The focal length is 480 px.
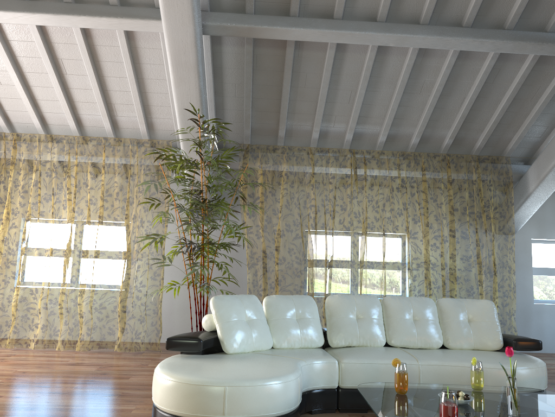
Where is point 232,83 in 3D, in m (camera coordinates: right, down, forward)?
(-0.51, -1.41, 5.41)

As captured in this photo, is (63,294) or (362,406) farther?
(63,294)

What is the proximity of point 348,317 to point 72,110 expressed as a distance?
412cm

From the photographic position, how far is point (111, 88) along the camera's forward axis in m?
5.49

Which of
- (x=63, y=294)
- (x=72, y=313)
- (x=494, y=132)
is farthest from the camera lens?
(x=63, y=294)

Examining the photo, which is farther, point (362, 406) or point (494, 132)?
point (494, 132)

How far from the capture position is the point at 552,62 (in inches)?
203

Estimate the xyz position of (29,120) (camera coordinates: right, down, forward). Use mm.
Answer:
(-3055, -1078, 5922)

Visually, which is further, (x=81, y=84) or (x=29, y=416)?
(x=81, y=84)

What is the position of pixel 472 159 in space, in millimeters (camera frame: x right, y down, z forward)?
(4658, -1156, 11458)

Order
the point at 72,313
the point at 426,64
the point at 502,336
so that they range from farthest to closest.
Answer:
the point at 72,313 → the point at 426,64 → the point at 502,336

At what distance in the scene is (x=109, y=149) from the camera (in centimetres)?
1343

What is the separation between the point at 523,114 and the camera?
579 centimetres

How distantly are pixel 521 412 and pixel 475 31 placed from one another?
12.0 feet

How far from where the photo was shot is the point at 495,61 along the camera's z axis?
16.6ft

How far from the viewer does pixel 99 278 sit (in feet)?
42.9

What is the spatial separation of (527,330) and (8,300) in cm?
1280

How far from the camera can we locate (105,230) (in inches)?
526

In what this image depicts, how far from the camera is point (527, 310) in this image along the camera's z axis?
6827 mm

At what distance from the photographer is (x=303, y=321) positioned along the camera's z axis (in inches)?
151

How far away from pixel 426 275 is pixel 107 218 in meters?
9.38

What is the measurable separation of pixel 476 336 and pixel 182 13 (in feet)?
11.9

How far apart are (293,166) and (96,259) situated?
35.0 ft
